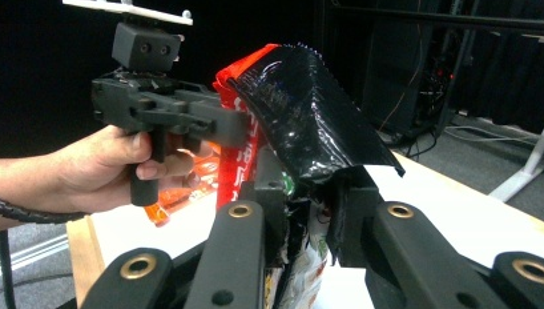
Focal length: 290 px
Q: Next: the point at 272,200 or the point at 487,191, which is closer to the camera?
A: the point at 272,200
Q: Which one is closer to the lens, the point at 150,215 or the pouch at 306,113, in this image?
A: the pouch at 306,113
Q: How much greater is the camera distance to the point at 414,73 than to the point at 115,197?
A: 1.193 meters
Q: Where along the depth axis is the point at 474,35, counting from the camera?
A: 1.313 meters
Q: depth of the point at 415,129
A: 1.728 meters
